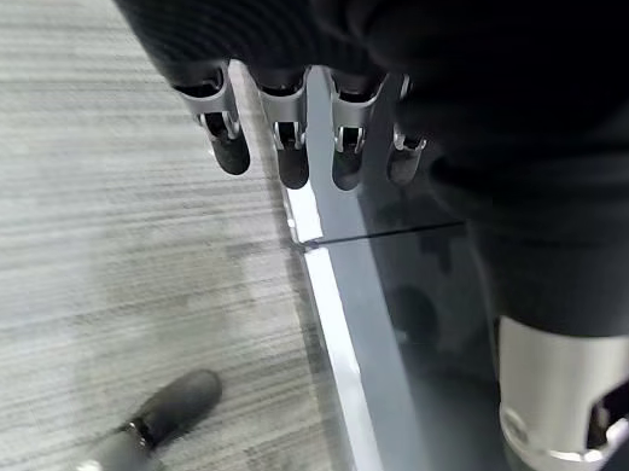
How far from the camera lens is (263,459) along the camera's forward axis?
53.7cm

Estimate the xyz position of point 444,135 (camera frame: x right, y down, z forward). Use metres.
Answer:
(0.021, -0.016, 0.060)

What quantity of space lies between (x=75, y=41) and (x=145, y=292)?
0.412m

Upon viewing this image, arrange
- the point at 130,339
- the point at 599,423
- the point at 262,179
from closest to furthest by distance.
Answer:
1. the point at 599,423
2. the point at 130,339
3. the point at 262,179

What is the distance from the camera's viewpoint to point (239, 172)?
0.184 m

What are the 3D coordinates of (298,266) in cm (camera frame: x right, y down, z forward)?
(-2.5, 5.0, 61.5)

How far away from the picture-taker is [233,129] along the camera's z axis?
15.4cm

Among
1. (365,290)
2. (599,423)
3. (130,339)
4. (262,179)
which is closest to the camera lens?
(599,423)

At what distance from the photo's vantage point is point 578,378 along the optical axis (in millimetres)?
67

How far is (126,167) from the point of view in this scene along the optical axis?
596mm

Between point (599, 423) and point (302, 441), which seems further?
point (302, 441)

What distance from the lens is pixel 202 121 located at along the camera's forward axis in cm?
14.2

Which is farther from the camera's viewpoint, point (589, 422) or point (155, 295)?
point (155, 295)

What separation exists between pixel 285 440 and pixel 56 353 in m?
0.326

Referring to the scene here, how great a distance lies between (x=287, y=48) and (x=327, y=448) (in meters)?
0.595

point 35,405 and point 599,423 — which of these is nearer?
point 599,423

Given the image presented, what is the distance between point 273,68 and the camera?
8.7 cm

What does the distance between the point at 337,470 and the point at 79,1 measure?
0.834 metres

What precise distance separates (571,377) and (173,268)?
0.566 meters

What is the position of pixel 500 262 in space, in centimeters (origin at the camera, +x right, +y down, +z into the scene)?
(3.3, 0.5, 6.5)

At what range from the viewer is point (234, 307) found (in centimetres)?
57.7

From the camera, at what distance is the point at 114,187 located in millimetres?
584

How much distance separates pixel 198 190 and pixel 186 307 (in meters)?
0.181
